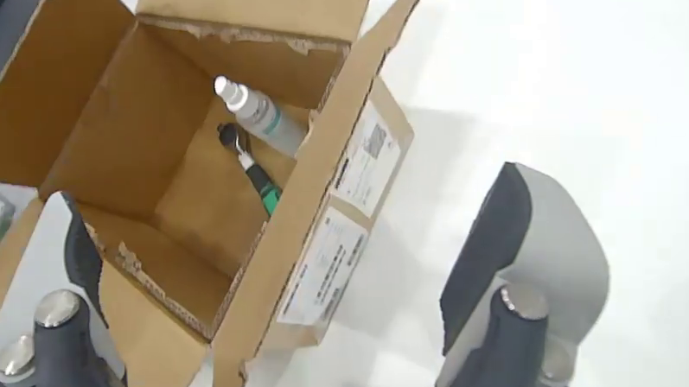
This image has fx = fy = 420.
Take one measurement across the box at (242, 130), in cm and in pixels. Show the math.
Real span ~ 37.5 cm
Edge pixels: (28, 28), (383, 197)
Apparent span = sqrt((383 - 28)**2 + (197 - 28)**2) = 393 px
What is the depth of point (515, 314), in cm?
7.3
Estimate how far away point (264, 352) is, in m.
0.430
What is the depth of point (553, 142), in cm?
35.8
